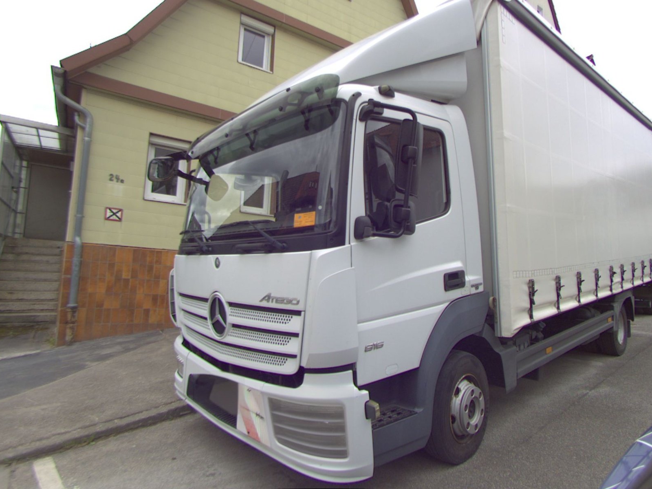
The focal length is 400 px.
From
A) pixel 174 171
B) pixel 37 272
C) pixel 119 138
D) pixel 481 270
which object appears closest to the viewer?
pixel 481 270

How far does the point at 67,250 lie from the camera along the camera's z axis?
6.43 m

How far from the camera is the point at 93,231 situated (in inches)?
263

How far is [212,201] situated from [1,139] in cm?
699

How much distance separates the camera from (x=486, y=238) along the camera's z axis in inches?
129

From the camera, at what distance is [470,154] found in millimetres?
3208

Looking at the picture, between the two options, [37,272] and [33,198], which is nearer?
[37,272]

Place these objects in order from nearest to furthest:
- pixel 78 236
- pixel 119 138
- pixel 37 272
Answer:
pixel 78 236
pixel 119 138
pixel 37 272

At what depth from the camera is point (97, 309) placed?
6.63 m

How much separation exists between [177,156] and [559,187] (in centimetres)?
354

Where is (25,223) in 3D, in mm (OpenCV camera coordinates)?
(-8469, -569, 11393)

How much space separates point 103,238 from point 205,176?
4.00m

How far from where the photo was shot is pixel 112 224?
6.85 m

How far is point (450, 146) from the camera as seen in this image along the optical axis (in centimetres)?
291

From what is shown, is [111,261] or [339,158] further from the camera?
[111,261]

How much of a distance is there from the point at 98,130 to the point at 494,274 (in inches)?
258

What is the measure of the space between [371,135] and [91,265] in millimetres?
5996

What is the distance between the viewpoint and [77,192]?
21.5 ft

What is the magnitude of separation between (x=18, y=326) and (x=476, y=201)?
8.71 m

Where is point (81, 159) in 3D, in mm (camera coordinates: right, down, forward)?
(-3976, -1327, 6562)

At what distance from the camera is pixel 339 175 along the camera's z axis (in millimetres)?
2237

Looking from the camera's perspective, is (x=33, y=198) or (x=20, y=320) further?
(x=33, y=198)

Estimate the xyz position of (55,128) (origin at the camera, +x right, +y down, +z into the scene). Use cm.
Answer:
(-566, -234, 844)
